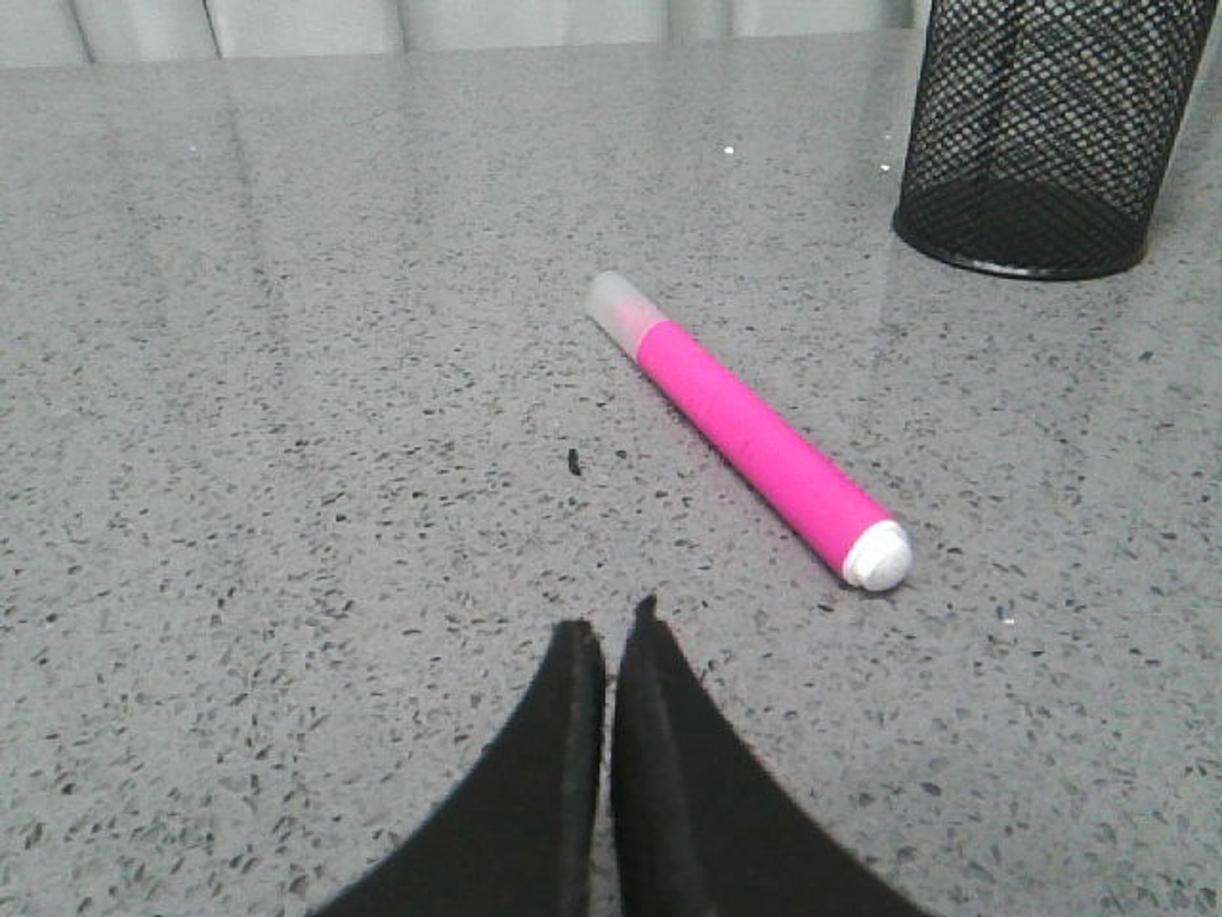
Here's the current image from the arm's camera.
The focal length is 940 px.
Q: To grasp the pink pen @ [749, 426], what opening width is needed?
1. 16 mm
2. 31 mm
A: 1.
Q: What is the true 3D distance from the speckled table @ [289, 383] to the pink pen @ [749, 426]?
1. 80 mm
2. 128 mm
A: 2.
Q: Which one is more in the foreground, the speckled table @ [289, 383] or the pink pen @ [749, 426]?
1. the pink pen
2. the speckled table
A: 1.
